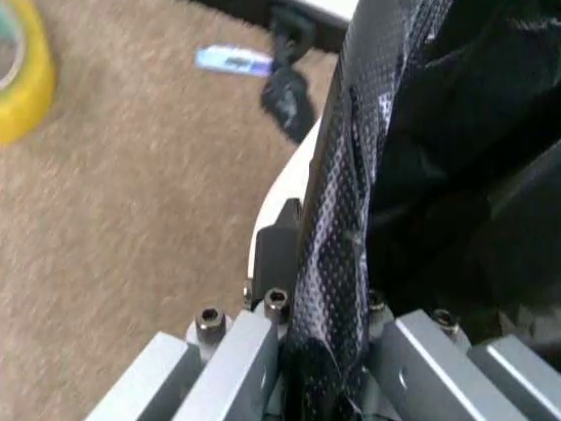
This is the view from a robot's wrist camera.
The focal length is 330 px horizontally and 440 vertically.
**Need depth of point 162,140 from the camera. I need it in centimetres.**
39.3 cm.

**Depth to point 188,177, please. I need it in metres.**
0.396 m.

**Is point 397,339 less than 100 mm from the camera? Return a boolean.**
True

